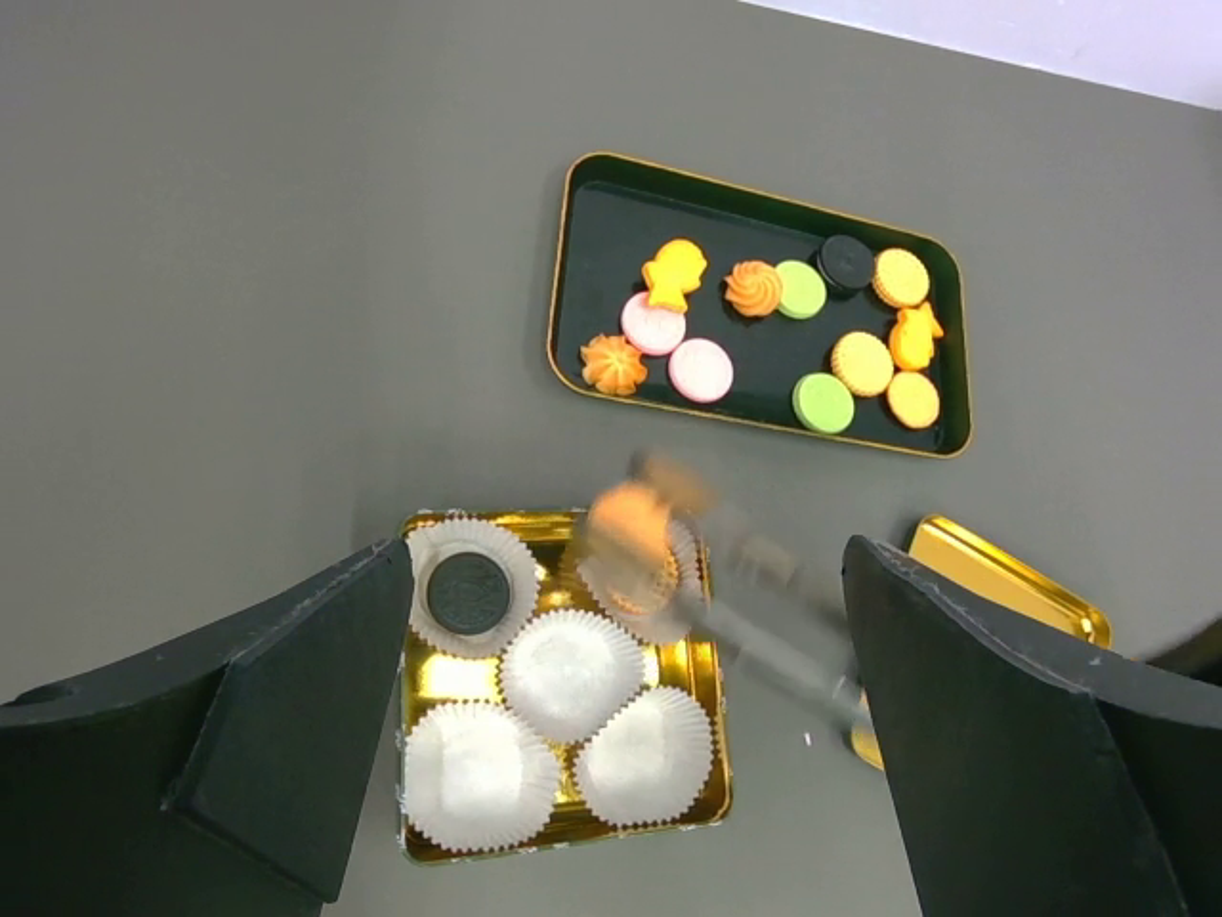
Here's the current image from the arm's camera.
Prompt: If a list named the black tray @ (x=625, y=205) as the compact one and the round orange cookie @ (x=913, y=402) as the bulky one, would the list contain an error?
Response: yes

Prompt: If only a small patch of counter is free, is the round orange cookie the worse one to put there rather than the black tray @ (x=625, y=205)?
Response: no

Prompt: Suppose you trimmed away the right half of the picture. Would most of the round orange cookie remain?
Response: no

